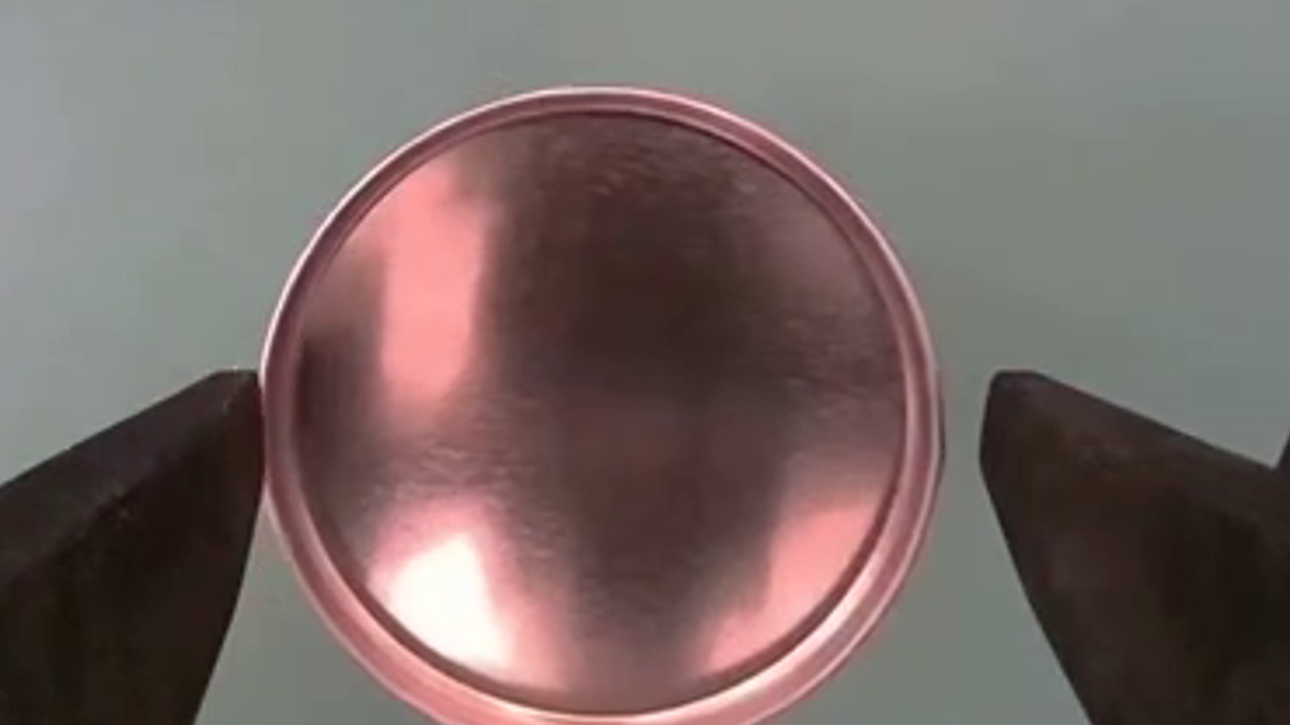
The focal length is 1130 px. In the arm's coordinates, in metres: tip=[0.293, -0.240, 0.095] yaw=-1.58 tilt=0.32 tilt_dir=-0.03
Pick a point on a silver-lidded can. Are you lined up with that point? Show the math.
Silver-lidded can: pixel (601, 402)
Going straight down, the gripper lands at: (630, 419)
Gap right in the picture ≈ -0.003 m
Gap up in the picture ≈ 0.003 m
Picture right, in the arm's axes = (cos(yaw), sin(yaw)) = (cos(-1.58), sin(-1.58)) = (-0.009, -1.000)
Picture up, in the arm's axes = (-sin(yaw), cos(yaw)) = (1.000, -0.009)
Move = gap right × picture right + gap up × picture up = -0.003 × (-0.009, -1.000) + 0.003 × (1.000, -0.009) = (0.003, 0.003) m
New position = tip + move = (0.293, -0.240) + (0.003, 0.003) = (0.296, -0.237) m
Length of the move = √(0.003² + 0.003²) = 0.004 m
Lined up (within 0.02 m)? 0.004 < 0.02, so yes
